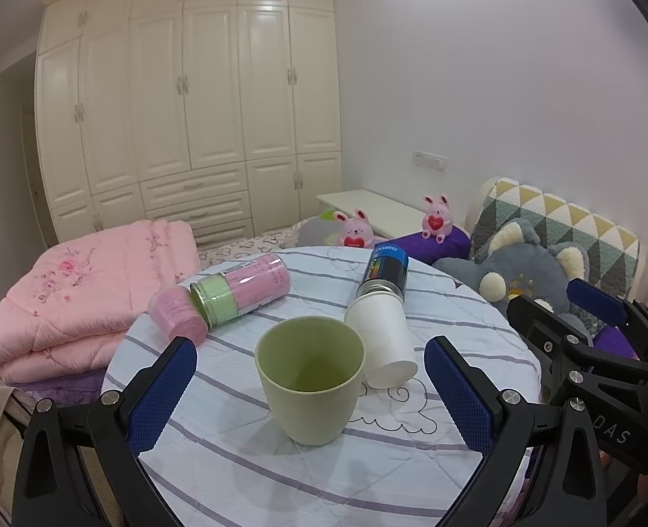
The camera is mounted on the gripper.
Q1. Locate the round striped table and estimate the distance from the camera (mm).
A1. [315, 493], 165mm

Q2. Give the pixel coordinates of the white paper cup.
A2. [382, 341]

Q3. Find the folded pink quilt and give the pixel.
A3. [82, 296]

